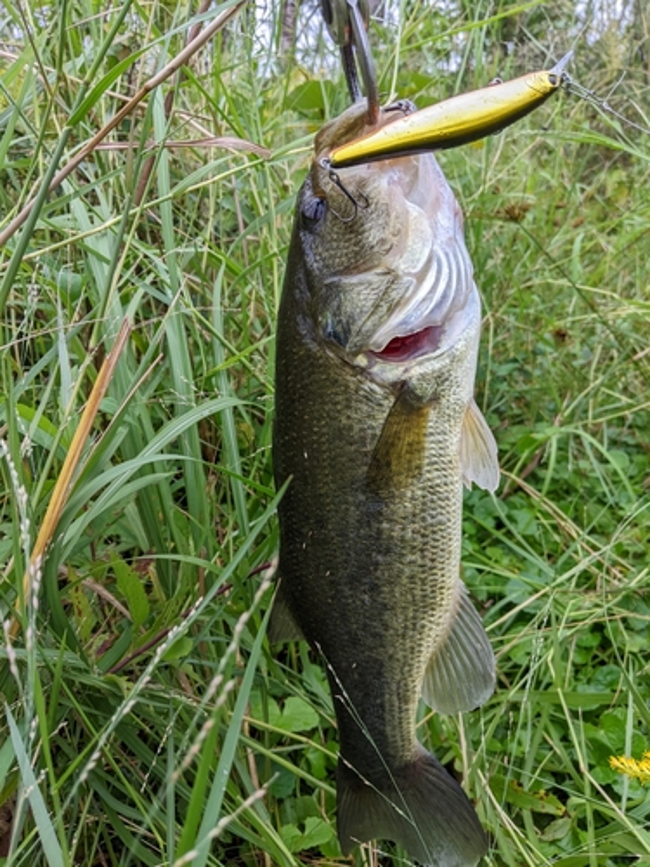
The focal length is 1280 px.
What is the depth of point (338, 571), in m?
0.691
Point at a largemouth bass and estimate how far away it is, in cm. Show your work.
Pixel: (380, 484)
Opposite edges: (359, 104), (411, 853)
Apparent size = √((411 - 359)² + (853 - 104)²) = 751 px
True size ≈ 39.8 cm
Depth = focal length · true size / apparent size = 1280 · 39.8 / 751 = 67.8 cm
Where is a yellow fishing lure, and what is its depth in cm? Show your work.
Pixel: (455, 118)
Opposite edges: (330, 163), (569, 78)
Apparent size = √((569 - 330)² + (163 - 78)²) = 254 px
True size ≈ 10.1 cm
Depth = focal length · true size / apparent size = 1280 · 10.1 / 254 = 50.9 cm
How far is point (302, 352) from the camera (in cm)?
67.0
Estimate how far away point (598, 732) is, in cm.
85.3
